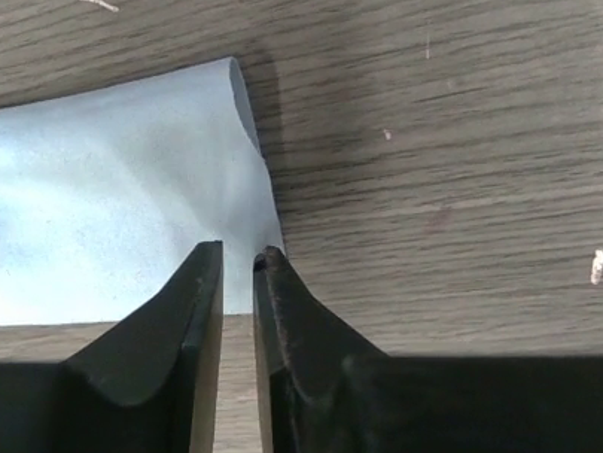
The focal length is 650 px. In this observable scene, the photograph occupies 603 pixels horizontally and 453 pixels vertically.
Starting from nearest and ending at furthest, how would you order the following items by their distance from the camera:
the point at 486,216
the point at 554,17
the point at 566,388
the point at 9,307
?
the point at 566,388
the point at 554,17
the point at 486,216
the point at 9,307

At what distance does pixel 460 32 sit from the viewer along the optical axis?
12.9 centimetres

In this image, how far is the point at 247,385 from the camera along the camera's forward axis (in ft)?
0.584

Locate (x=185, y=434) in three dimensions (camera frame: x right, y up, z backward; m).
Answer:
(-0.015, -0.026, -0.081)

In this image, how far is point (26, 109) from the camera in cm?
14.9

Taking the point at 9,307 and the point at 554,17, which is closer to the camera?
the point at 554,17

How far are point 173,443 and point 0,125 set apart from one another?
0.357ft

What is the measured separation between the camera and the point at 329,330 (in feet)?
0.317

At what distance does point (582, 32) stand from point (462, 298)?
0.209 ft

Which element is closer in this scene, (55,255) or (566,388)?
(566,388)

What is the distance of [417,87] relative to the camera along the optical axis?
0.442 ft

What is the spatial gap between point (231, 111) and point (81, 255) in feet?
0.195

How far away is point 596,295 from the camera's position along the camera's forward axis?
0.150m

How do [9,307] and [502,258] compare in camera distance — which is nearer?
[502,258]

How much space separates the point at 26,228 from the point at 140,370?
101mm

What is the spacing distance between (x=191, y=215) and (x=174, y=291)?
0.041 meters

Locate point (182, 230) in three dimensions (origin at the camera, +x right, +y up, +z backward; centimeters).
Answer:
(-2.9, -0.1, -15.3)

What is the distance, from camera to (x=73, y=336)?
0.590 ft

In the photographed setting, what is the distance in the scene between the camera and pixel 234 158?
142 millimetres

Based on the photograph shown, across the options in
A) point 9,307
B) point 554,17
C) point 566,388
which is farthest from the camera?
point 9,307

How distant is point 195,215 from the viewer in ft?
0.492

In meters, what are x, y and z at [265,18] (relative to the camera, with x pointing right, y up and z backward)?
(-0.008, 0.044, -0.133)
